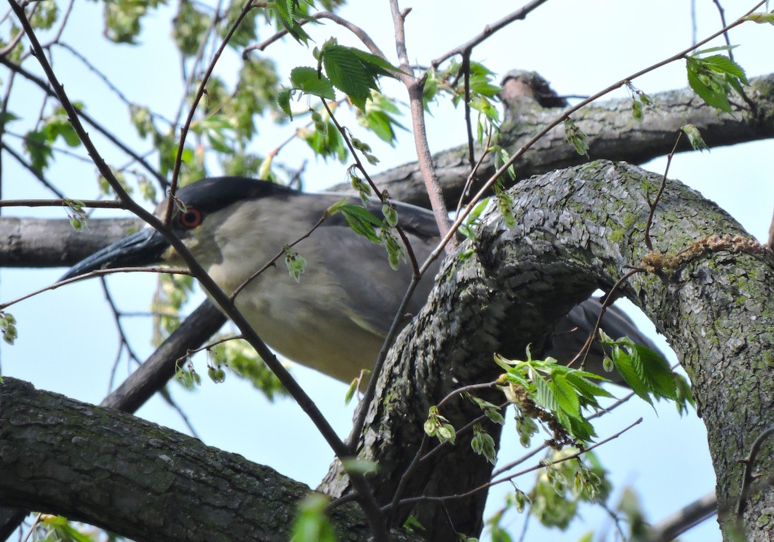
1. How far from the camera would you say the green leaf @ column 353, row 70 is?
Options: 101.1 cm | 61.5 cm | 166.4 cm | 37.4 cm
101.1 cm
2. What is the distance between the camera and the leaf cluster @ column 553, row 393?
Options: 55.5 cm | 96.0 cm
96.0 cm
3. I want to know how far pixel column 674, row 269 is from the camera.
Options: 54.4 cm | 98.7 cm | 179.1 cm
98.7 cm
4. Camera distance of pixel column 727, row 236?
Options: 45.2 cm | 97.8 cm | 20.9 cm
97.8 cm
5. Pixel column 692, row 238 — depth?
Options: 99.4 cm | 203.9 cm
99.4 cm
